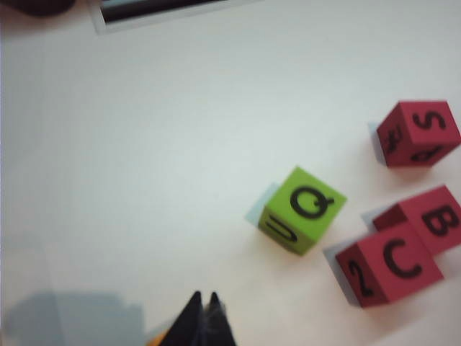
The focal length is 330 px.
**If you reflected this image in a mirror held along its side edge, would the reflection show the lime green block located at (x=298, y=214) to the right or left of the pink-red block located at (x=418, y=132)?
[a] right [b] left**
a

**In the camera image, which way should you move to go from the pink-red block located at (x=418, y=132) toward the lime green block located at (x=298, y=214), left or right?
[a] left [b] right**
a

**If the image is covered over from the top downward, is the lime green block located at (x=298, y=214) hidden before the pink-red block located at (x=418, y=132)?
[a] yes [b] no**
b

